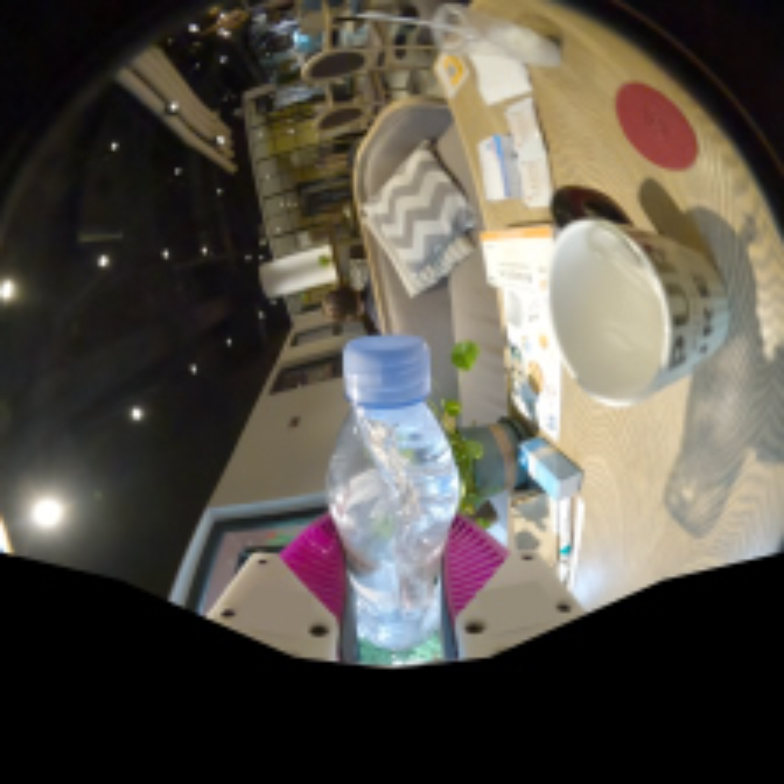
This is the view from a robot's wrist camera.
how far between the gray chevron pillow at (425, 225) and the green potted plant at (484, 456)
Approx. 33.9 inches.
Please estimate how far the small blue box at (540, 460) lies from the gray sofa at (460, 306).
Approx. 37.9 inches.
